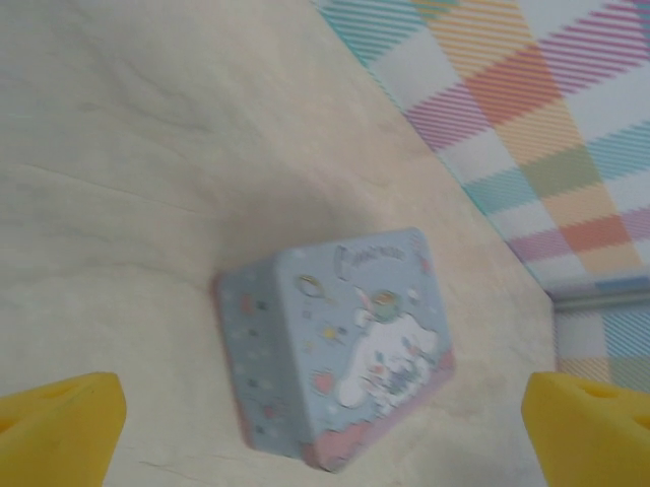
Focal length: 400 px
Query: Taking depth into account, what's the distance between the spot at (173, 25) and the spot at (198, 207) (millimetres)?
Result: ~144 millimetres
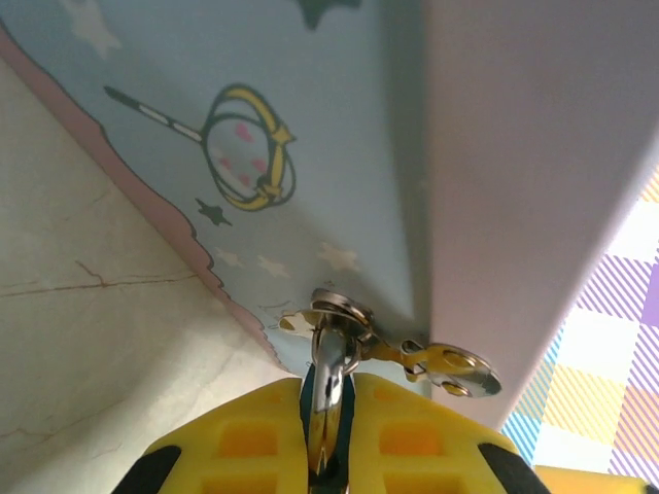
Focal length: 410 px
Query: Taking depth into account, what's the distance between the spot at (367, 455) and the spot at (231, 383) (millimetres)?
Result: ~73 millimetres
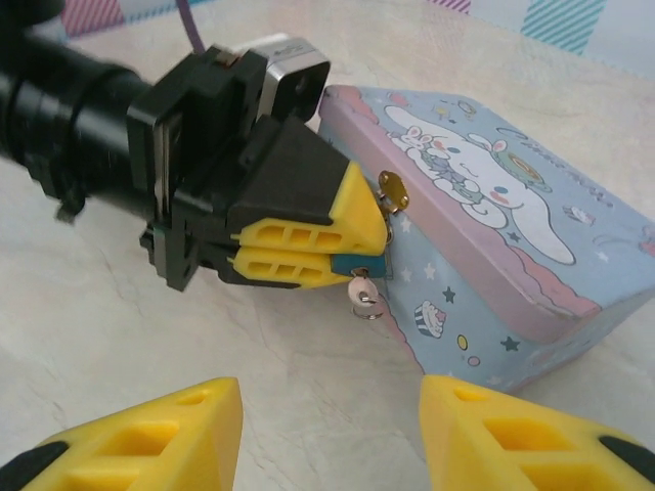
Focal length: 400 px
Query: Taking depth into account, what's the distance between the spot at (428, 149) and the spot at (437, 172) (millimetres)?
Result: ~21 millimetres
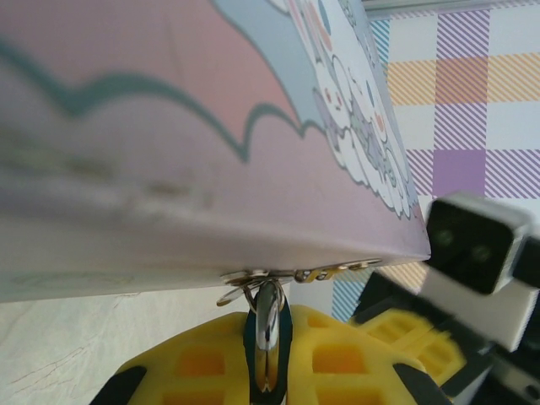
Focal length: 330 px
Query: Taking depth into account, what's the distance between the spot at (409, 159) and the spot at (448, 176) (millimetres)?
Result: ~77 millimetres
